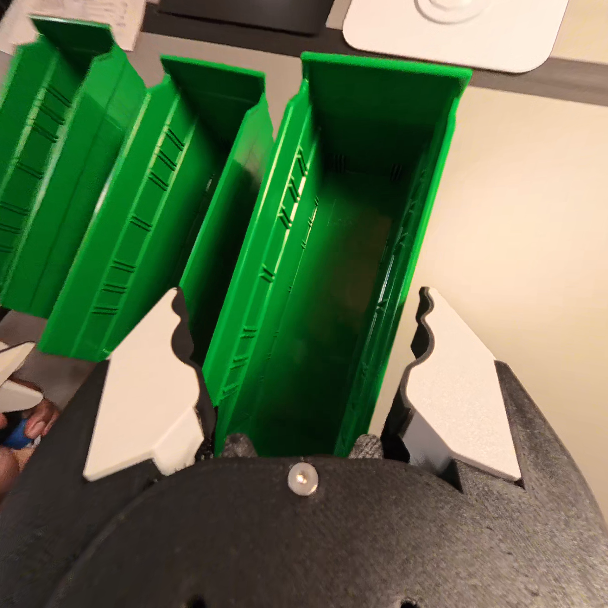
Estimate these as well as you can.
[request] Would you say the surface at <342, 40> is behind the surface at <256, 401>, depth-wise, from the camera's view? True or false?
[reply] true
[request] which is nearer, the surface at <401, 134> or the surface at <35, 414>
[reply] the surface at <401, 134>
[request] How far apart, point to point, are the surface at <256, 401> and the surface at <401, 134>?
[reply] 26.1 cm
